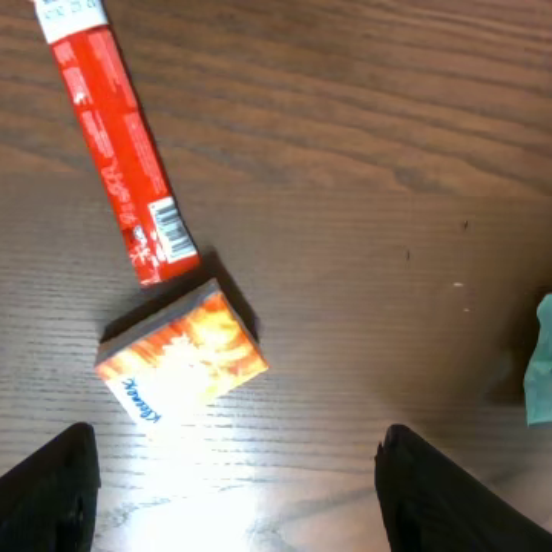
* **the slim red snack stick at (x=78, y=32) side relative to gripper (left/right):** left
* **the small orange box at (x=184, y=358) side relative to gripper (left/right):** left
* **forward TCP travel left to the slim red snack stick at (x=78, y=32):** 17.9 cm
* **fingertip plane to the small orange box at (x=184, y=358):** 13.2 cm
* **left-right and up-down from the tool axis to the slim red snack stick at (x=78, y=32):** left by 7.0 cm; up by 7.2 cm
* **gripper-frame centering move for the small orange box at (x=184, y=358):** left by 2.4 cm; down by 7.2 cm
